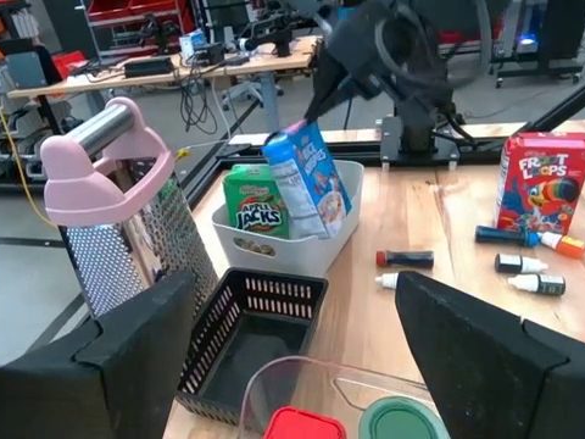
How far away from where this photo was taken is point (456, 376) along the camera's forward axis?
82 mm

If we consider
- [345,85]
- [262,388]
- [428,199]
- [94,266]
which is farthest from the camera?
[428,199]

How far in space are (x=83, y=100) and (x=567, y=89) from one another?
3988mm

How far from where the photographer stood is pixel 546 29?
352.6 centimetres

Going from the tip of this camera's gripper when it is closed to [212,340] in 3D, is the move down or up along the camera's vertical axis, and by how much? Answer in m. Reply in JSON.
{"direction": "down", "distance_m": 0.100}

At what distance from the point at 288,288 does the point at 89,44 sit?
539.8 cm

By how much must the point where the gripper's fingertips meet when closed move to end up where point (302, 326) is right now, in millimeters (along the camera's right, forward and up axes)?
(8, 309, -93)

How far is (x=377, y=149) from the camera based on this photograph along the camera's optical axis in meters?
0.753

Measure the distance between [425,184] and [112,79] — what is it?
2.019 meters

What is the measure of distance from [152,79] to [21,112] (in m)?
1.148

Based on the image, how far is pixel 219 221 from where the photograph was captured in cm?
47.8

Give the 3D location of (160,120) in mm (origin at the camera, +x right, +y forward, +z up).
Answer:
(-1230, 3577, 920)

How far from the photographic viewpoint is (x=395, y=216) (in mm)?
578

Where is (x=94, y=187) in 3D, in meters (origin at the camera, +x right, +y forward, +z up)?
(-0.147, 0.281, 0.024)

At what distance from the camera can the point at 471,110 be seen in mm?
3249

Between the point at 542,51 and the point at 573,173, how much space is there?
3.945m

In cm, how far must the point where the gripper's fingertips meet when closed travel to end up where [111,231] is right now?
23.8

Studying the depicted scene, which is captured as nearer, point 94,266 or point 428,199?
point 94,266

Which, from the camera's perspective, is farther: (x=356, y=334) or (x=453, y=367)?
(x=356, y=334)

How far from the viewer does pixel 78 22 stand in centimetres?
451.4

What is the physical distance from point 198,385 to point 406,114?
12.75 inches

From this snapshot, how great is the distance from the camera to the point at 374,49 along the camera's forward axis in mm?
332

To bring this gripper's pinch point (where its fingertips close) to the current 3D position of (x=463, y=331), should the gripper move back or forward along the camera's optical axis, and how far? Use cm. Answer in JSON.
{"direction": "back", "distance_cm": 3.1}

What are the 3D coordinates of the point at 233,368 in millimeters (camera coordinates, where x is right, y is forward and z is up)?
(-59, 383, -147)

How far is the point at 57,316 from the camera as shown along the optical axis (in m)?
1.696

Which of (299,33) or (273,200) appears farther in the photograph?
(299,33)

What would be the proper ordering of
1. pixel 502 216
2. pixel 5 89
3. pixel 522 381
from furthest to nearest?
1. pixel 5 89
2. pixel 502 216
3. pixel 522 381
